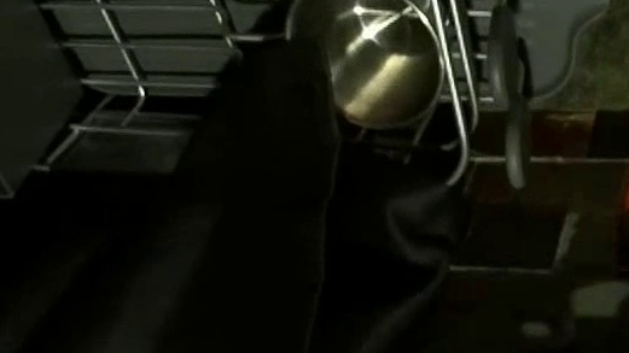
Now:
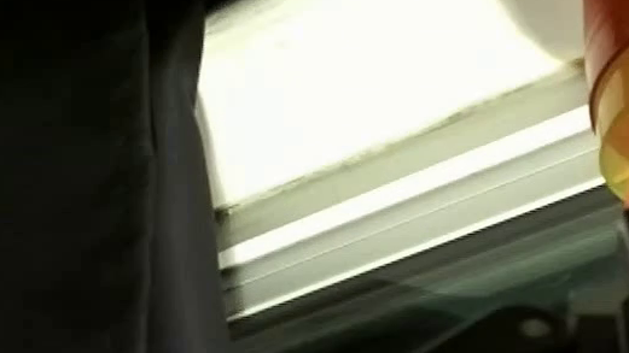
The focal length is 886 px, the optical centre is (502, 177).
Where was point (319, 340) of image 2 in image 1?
out of view
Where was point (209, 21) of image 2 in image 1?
out of view
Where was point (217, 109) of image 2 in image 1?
out of view
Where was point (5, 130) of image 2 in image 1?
out of view
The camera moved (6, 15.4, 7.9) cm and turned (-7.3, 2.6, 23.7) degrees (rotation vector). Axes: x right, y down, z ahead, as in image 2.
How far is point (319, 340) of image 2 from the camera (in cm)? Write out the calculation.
Match in image 1: out of view, so can't triangulate
Estimated depth ≈ 44.2 cm
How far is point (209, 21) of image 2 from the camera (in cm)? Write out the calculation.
Match in image 1: out of view, so can't triangulate
Estimated depth ≈ 34.3 cm
